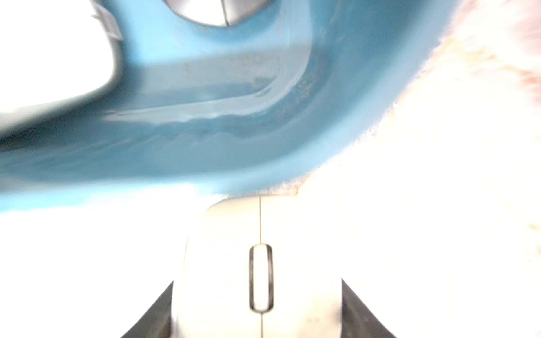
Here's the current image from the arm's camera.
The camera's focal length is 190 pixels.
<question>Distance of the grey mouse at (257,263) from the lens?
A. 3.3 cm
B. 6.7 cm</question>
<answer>B. 6.7 cm</answer>
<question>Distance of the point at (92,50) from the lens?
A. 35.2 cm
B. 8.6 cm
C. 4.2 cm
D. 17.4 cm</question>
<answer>B. 8.6 cm</answer>
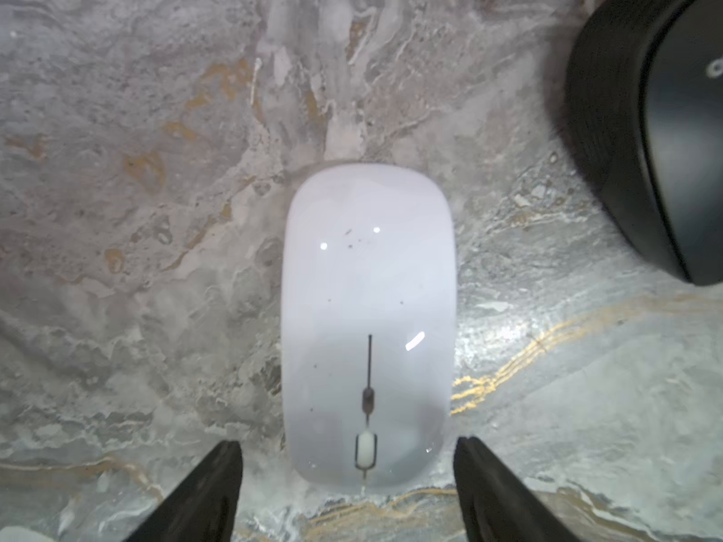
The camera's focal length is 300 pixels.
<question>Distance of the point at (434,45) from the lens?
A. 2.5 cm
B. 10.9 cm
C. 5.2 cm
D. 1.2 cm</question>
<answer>B. 10.9 cm</answer>
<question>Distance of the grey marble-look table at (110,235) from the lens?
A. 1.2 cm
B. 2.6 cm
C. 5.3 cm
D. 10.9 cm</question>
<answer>D. 10.9 cm</answer>
